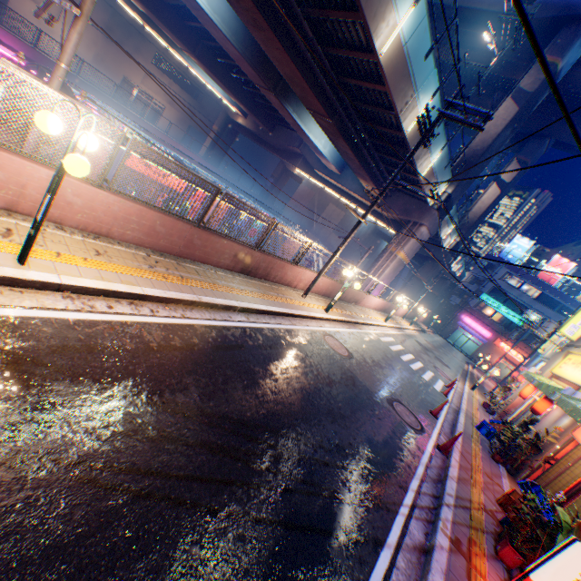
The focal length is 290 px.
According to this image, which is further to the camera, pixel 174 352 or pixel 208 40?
pixel 208 40

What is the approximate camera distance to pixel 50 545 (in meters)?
2.33

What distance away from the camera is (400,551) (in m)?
4.52

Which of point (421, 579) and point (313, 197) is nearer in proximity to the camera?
point (421, 579)

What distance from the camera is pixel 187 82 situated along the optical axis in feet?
146

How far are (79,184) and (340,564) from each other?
24.6 feet

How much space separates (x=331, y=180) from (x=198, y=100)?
33087 millimetres

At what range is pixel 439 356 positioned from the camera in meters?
27.2

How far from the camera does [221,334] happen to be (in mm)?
6590

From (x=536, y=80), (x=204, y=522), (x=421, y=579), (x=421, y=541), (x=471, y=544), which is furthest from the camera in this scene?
(x=536, y=80)

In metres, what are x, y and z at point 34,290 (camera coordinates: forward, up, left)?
(4.33, 0.01, 3.82)

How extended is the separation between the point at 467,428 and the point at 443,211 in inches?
736

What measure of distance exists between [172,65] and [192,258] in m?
47.5

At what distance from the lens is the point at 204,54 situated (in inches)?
972

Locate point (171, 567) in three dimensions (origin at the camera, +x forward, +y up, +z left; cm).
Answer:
(268, -255, 110)

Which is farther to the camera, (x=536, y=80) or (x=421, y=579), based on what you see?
(x=536, y=80)

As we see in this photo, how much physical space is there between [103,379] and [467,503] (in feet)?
26.3

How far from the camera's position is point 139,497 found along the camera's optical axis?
2986 mm

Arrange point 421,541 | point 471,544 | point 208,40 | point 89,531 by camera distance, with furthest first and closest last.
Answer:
point 208,40 → point 471,544 → point 421,541 → point 89,531

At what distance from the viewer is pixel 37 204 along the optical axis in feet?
17.5

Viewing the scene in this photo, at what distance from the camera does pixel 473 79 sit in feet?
108

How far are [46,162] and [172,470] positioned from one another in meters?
5.44

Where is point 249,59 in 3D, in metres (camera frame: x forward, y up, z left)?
(16.64, 13.23, 2.37)
